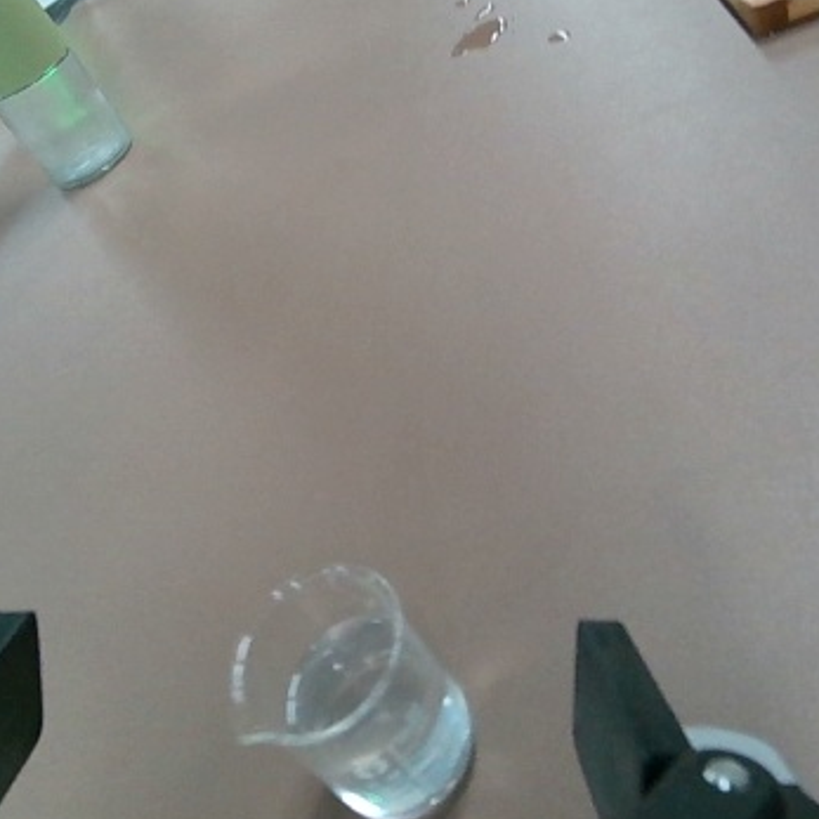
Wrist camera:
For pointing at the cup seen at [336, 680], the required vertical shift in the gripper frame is down.
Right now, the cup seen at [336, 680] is 11.0 cm from the gripper tips.
